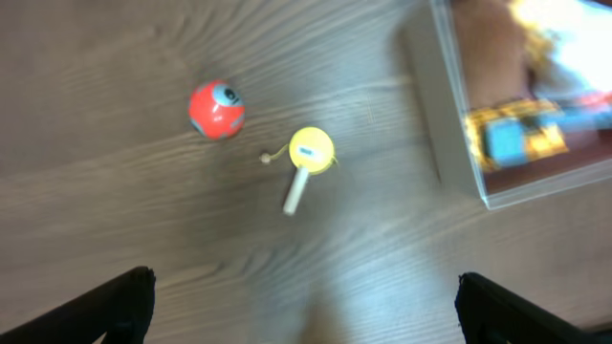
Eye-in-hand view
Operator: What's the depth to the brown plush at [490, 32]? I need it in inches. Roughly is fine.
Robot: ~10 inches
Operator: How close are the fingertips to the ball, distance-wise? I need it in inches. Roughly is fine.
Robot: ~10 inches
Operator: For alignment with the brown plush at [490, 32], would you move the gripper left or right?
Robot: Right
